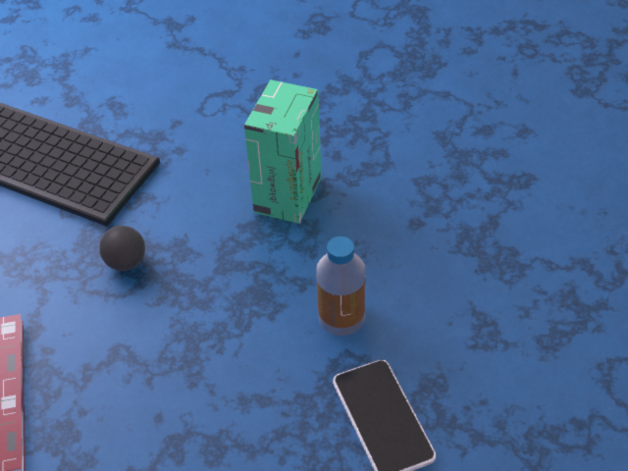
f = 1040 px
Depth estimate for the ball at (x=122, y=247), please.
1) 2.75 metres
2) 5.99 metres
3) 1.27 metres
4) 0.58 metres
-> 3) 1.27 metres
Say the depth of the bottle at (x=340, y=288).
1) 0.69 metres
2) 1.16 metres
-> 2) 1.16 metres
Can you tell if the phone at (x=384, y=418) is more than 0.78 metres away from the camera?
1) No
2) Yes
-> 2) Yes
Please determine how far apart the box at (x=284, y=150) and the ball at (x=122, y=247) are.
1) 0.12 metres
2) 0.07 metres
3) 0.23 metres
4) 0.43 metres
-> 3) 0.23 metres
Distance from camera: which is greater, point (x=315, y=162) or point (x=5, y=429)?
1) point (x=5, y=429)
2) point (x=315, y=162)
-> 2) point (x=315, y=162)
